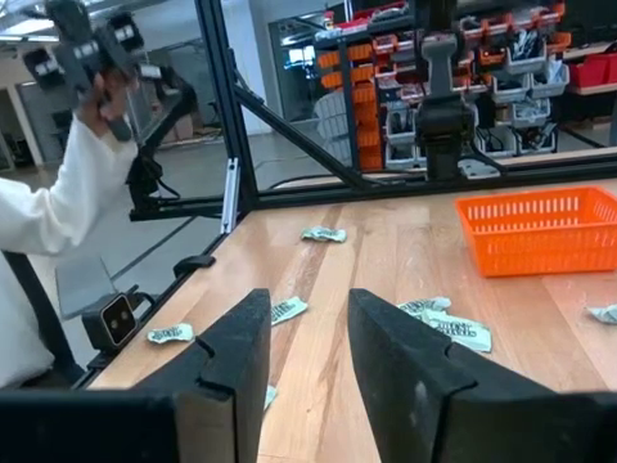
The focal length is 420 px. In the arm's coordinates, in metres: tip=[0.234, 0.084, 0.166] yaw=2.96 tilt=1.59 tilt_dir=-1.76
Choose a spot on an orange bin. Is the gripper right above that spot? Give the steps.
Orange bin: at (563, 230)
Spot straight below the gripper: below the image
Error right in the image ≈ 0.247 m
Error up in the image ≈ 0.269 m
Image right, in the arm's axes = (cos(yaw), sin(yaw)) = (cos(2.96), sin(2.96)) = (-0.984, 0.181)
Image up, in the arm's axes = (-sin(yaw), cos(yaw)) = (-0.181, -0.984)
Move = error right * image right + error up * image up = 0.247 * (-0.984, 0.181) + 0.269 * (-0.181, -0.984) = (-0.292, -0.220) m
Target = tip + move = (0.234, 0.084) + (-0.292, -0.220) = (-0.058, -0.136) m
Distance to move = sqrt((-0.292)^2 + (-0.220)^2) = 0.366 m
Lined up (within 0.02 m)? 0.366 >= 0.02, so no
